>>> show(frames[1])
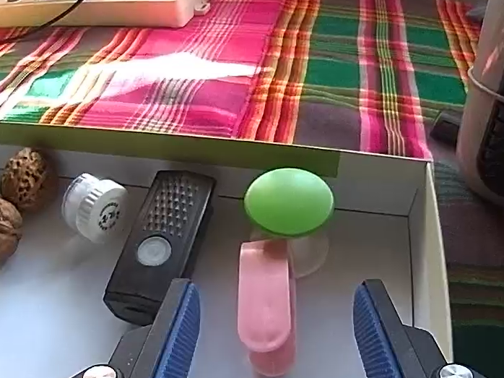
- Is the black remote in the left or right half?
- left
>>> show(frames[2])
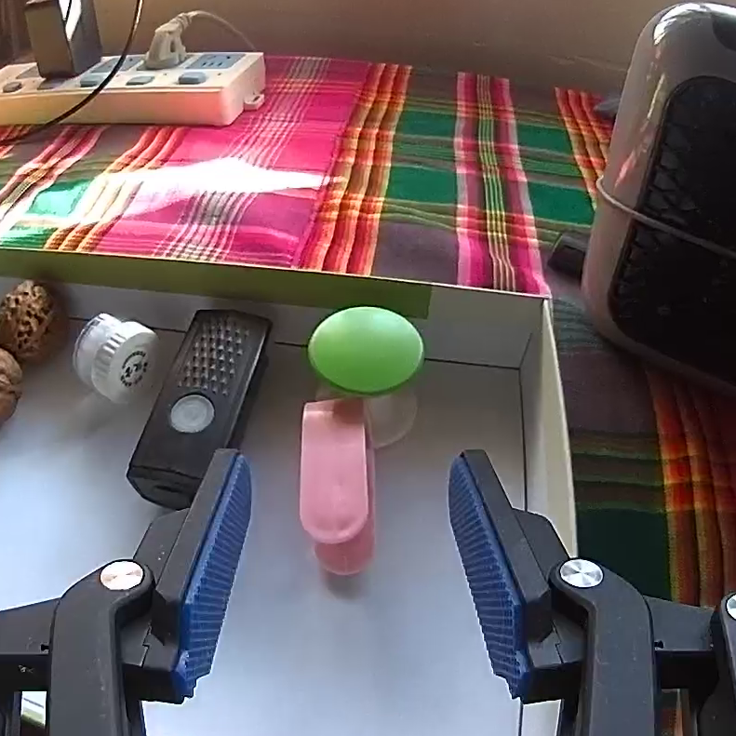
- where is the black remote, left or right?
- left
